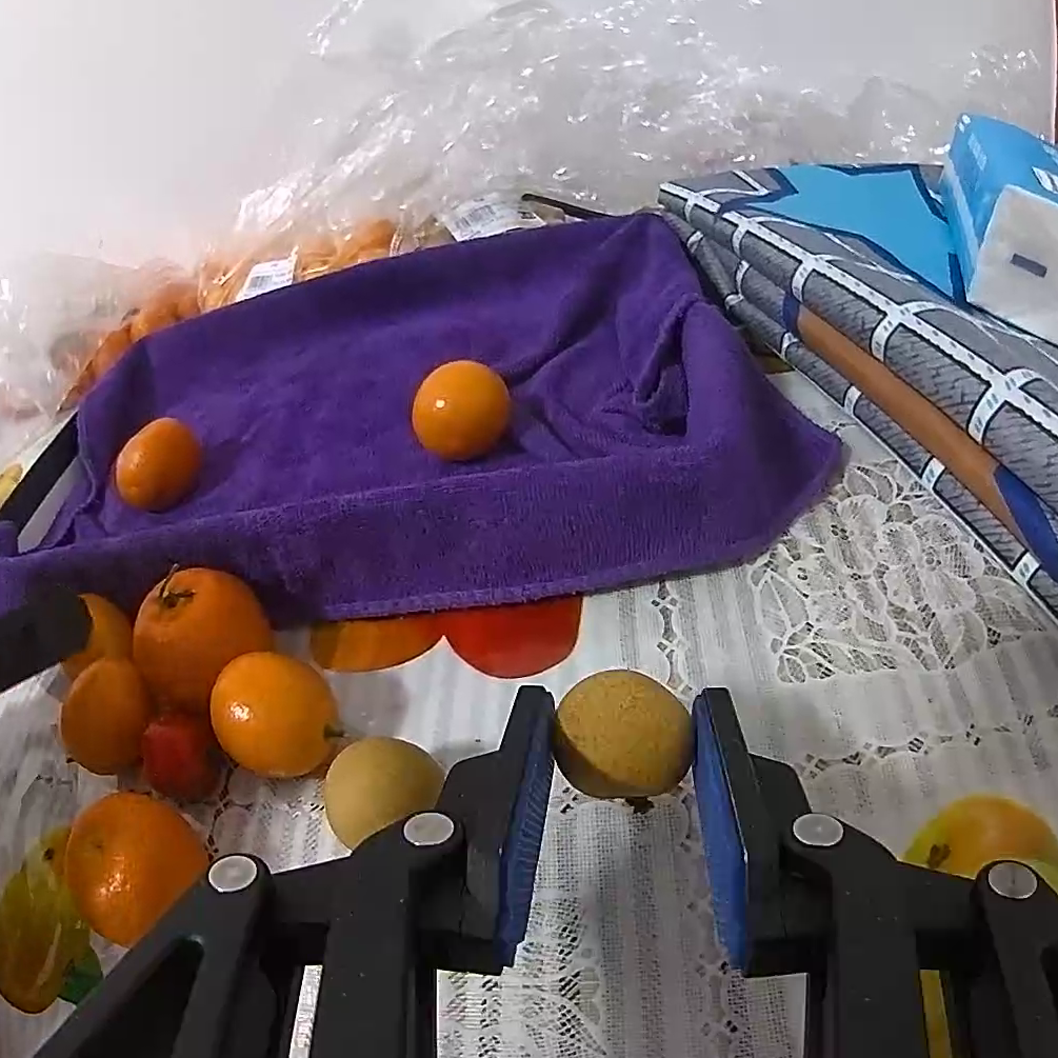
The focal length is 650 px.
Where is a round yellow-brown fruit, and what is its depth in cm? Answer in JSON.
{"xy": [622, 737], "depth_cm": 10.3}
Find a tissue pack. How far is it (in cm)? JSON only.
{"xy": [1054, 268], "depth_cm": 18.8}
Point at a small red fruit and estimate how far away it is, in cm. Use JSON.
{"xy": [180, 753], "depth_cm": 13.1}
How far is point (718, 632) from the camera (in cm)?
16.1
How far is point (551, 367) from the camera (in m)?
0.25
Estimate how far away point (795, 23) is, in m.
0.35
